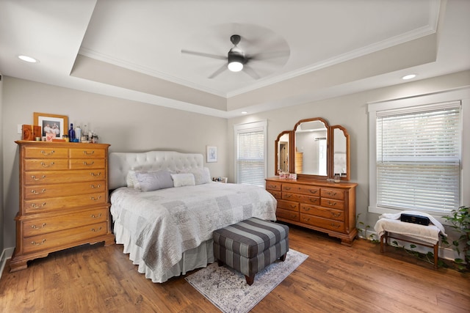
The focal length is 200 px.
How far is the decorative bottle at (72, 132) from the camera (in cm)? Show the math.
Opposite edges: (70, 123), (72, 142)
Real size ~ 28.5 cm
Apparent size = sqrt((72 - 70)**2 + (142 - 123)**2) = 19 px
Depth = focal length * real size / apparent size = 200 * 28.5 / 19 = 300.0 cm
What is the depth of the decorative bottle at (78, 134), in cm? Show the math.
Opposite edges: (77, 125), (79, 141)
Real size ~ 24.7 cm
Apparent size = sqrt((79 - 77)**2 + (141 - 125)**2) = 16 px
Depth = focal length * real size / apparent size = 200 * 24.7 / 16 = 308.8 cm
